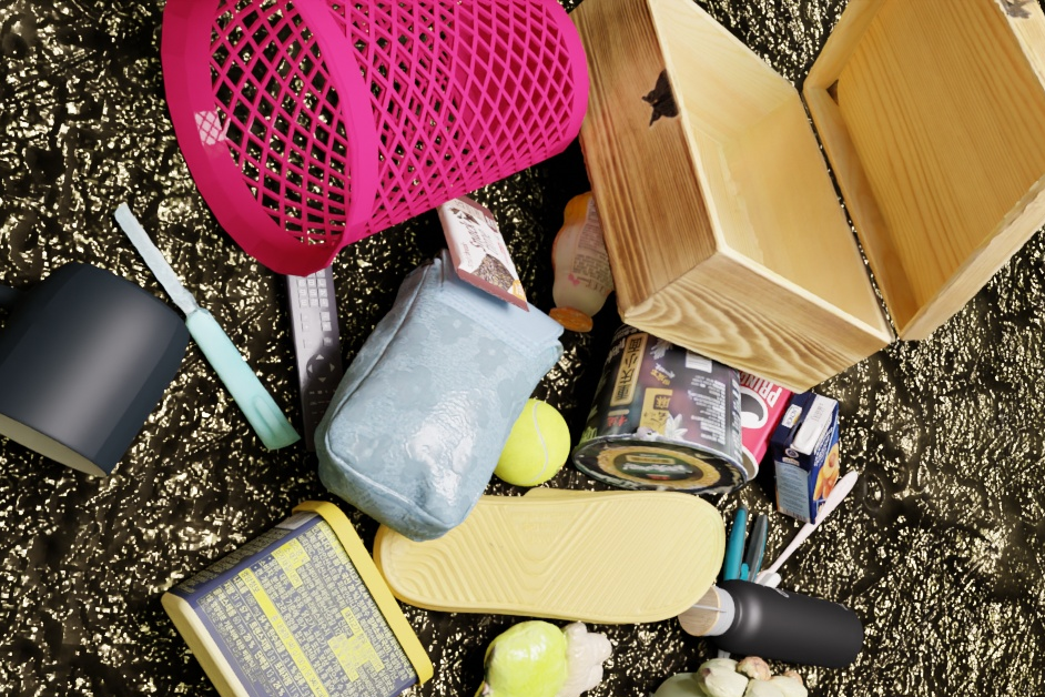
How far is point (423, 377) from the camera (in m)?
0.628
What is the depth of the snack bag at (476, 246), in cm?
71.4
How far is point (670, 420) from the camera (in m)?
0.752
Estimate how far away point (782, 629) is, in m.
0.848
